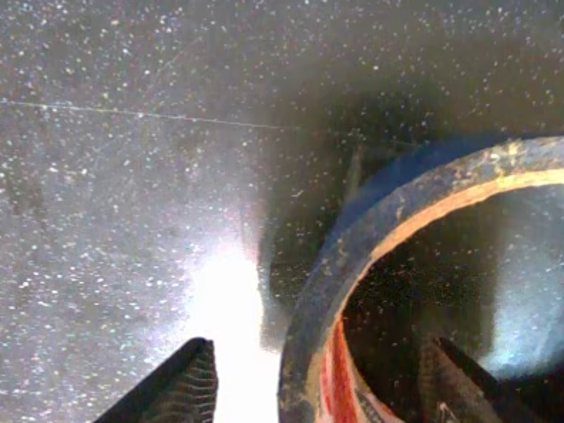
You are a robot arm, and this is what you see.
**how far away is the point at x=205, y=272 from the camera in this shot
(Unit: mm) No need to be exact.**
129 mm

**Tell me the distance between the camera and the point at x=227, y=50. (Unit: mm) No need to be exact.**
119 mm

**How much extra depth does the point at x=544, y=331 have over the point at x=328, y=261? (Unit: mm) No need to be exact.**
41 mm

